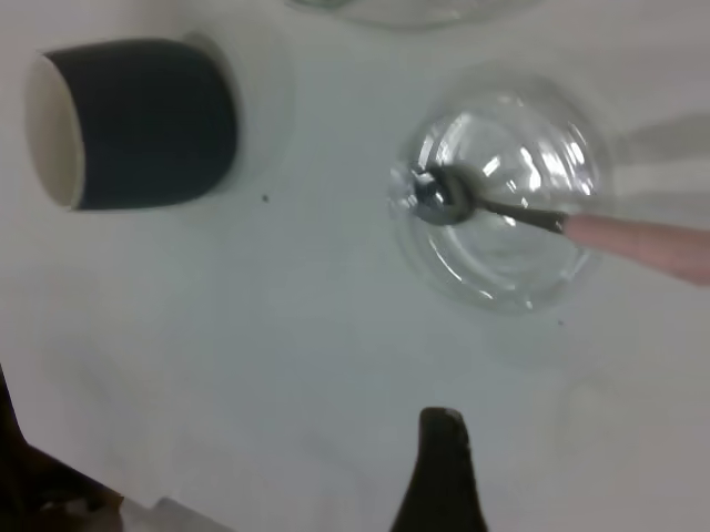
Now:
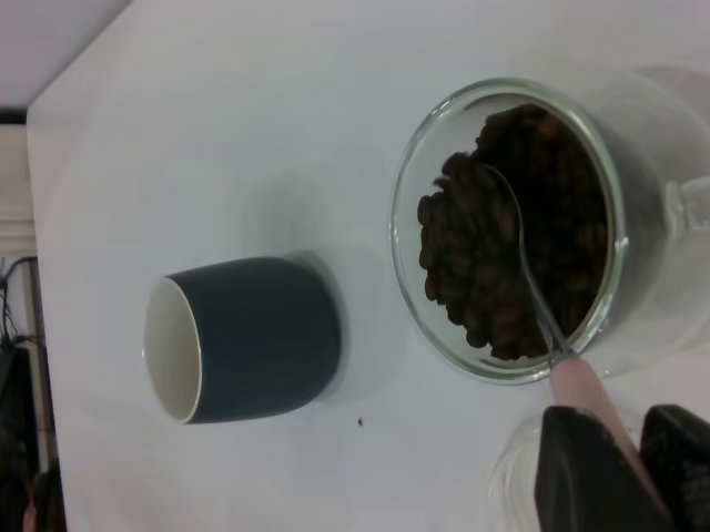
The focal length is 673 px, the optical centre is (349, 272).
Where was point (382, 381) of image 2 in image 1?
[281, 147]
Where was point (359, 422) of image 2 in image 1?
[264, 199]
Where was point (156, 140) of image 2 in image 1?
out of view
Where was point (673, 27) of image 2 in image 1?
out of view
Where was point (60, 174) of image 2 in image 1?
out of view
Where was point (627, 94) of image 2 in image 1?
out of view
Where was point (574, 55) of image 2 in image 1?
out of view
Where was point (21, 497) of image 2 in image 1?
out of view
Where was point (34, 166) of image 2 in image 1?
out of view
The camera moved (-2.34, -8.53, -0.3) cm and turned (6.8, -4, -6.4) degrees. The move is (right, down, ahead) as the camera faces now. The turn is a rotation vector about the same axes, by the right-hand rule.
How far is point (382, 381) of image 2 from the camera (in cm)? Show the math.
Same point in image 1: (281, 147)
Lens distortion: small
Corrected for the turn = (281, 147) rotated by (-6.8, 4, 6.4) degrees = (338, 224)
Parallax in y = 224 − 381 = -157 px
Pixels from centre = 224 − 272 = -48 px
Depth = (focal length × move down − pixels from centre × move ahead) / parallax = (673 × (-8.53) − (-48) × (-0.3)) / (-157) = (-5740.69 − 14.4) / (-157) = -5755.09 / (-157) = 36.7 cm
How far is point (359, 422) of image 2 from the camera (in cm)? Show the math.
Same point in image 1: (264, 199)
Lens distortion: small
Corrected for the turn = (264, 199) rotated by (-6.8, 4, 6.4) degrees = (316, 273)
Parallax in y = 273 − 422 = -149 px
Pixels from centre = 273 − 272 = 1 px
Depth = (focal length × move down − pixels from centre × move ahead) / parallax = (673 × (-8.53) − 1 × (-0.3)) / (-149) = (-5740.69 − (-0.3)) / (-149) = -5740.39 / (-149) = 38.5 cm
